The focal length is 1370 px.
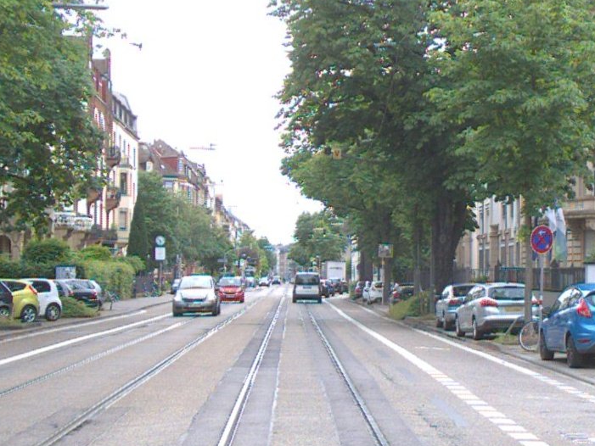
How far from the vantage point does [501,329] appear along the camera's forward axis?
110 ft

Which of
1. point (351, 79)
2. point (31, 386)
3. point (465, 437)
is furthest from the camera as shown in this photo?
point (351, 79)

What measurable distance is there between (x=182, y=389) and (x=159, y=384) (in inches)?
37.6

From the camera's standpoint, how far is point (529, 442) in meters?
13.0

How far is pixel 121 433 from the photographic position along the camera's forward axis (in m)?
13.3

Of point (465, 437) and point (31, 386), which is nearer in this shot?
point (465, 437)

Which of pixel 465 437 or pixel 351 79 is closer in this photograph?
pixel 465 437

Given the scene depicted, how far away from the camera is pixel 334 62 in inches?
2076

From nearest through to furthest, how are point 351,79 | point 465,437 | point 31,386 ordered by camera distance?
point 465,437 → point 31,386 → point 351,79

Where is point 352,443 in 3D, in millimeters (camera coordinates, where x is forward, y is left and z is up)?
(12448, -501, -1923)

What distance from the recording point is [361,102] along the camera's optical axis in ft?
179

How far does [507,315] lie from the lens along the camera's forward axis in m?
35.7

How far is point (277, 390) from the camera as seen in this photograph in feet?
60.7

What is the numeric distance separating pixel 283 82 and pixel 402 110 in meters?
6.32

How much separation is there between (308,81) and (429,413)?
31.5 metres

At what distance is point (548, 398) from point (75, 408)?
20.6 feet

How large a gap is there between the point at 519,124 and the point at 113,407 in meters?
20.7

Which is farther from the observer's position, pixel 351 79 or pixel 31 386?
pixel 351 79

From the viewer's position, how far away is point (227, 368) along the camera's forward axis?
22.9 meters

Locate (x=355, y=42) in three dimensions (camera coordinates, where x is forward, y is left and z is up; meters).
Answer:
(44.70, -1.89, 5.58)

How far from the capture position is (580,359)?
25961mm

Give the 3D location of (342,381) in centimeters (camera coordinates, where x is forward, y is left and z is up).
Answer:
(1993, -66, -221)

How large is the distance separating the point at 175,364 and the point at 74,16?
1930cm
